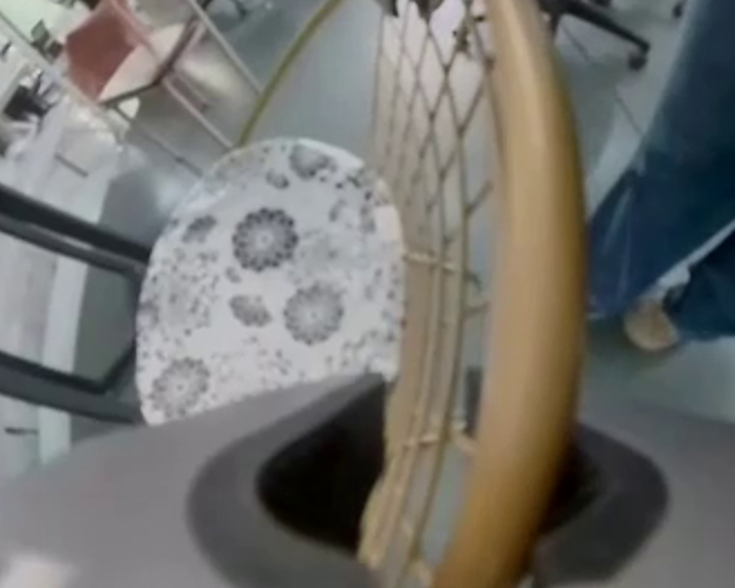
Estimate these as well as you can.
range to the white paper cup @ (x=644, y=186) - No white paper cup in this image
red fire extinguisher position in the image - No red fire extinguisher in this image
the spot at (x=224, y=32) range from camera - 150 cm
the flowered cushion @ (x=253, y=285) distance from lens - 39 cm
